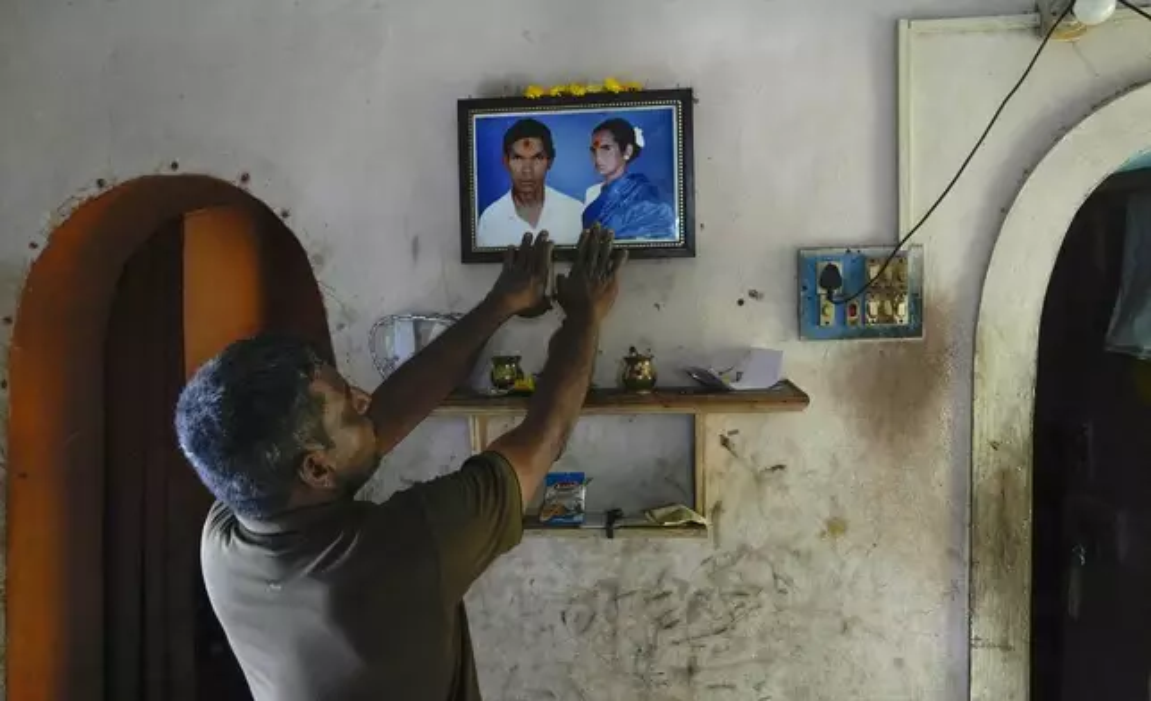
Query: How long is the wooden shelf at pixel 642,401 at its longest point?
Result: 2.1 feet
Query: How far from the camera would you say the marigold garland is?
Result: 7.9 feet
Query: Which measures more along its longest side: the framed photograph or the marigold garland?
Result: The framed photograph
